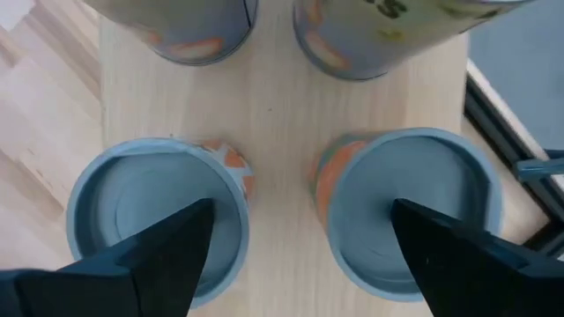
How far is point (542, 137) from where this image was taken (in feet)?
0.991

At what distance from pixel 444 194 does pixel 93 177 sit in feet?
0.419

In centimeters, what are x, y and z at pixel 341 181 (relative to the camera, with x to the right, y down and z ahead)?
(2.1, 0.7, 9.6)

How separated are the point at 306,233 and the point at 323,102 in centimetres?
7.2

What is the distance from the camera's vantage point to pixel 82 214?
103 mm

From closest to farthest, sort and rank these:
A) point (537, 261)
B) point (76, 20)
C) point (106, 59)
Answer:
point (537, 261), point (106, 59), point (76, 20)

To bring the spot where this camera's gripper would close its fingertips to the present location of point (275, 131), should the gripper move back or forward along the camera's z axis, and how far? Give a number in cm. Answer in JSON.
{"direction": "forward", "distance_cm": 4.5}

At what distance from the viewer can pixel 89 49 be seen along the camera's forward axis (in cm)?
29.1

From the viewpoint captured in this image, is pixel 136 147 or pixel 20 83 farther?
pixel 20 83

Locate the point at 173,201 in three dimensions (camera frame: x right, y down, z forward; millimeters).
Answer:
(-41, 16, 110)

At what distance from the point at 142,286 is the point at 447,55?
0.169 m

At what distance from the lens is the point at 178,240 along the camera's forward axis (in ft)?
0.253

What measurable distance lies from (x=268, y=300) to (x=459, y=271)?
0.378ft

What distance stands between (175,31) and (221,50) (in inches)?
1.46

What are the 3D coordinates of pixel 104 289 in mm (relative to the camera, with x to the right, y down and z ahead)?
(-31, 23, 51)

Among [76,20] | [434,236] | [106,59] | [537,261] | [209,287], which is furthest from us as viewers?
[76,20]

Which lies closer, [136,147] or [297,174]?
[136,147]

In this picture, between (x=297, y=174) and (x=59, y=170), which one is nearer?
(x=297, y=174)

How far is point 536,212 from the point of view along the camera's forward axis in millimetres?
313

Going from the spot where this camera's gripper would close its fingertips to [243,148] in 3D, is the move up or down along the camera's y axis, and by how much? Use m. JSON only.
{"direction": "up", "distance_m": 0.025}

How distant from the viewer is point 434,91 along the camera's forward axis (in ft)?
0.500

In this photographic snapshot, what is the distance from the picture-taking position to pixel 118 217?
4.32 inches

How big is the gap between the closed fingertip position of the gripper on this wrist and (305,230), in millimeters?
55

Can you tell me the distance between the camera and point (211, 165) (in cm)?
9.8

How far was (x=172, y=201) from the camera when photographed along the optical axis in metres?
0.110

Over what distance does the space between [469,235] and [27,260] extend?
0.412m

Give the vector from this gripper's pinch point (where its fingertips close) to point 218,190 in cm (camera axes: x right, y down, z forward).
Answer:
(-3.4, -0.7, 0.1)
